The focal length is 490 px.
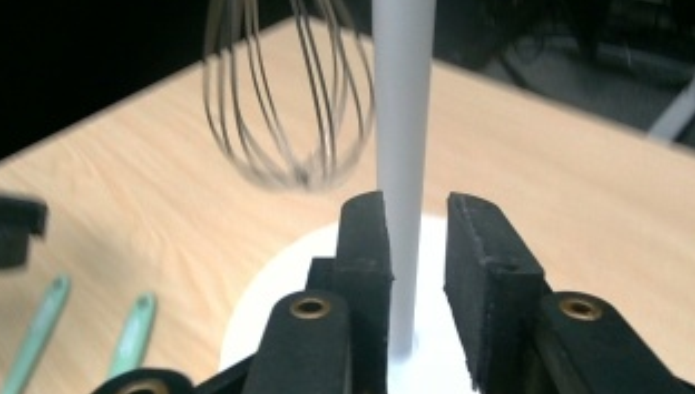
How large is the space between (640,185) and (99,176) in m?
0.46

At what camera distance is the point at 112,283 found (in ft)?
1.16

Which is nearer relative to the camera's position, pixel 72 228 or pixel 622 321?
pixel 622 321

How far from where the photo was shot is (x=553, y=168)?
399 mm

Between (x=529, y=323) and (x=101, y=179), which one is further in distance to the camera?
(x=101, y=179)

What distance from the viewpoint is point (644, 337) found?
28.4cm

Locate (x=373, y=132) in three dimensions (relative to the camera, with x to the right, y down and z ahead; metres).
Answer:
(0.025, -0.061, 0.460)

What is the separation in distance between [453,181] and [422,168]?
0.22 metres

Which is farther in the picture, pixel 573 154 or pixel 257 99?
pixel 257 99

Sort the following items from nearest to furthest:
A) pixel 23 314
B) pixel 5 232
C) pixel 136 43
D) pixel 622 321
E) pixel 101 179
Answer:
pixel 622 321 → pixel 5 232 → pixel 23 314 → pixel 101 179 → pixel 136 43

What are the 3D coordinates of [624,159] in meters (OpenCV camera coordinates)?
(0.236, -0.032, 0.398)

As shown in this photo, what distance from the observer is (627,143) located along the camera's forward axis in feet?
1.35

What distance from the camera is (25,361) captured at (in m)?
0.31

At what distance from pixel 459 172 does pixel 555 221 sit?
88 mm

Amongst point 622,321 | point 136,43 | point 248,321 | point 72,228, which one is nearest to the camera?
point 622,321

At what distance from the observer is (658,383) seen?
5.3 cm

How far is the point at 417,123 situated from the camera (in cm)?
16.9

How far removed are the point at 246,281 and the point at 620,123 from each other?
142.7 centimetres

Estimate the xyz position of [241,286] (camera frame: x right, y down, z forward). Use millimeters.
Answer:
(-73, 62, 342)

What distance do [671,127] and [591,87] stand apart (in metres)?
0.31

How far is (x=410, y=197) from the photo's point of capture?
190mm

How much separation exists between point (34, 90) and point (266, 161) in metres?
0.98

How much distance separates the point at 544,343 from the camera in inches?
2.65
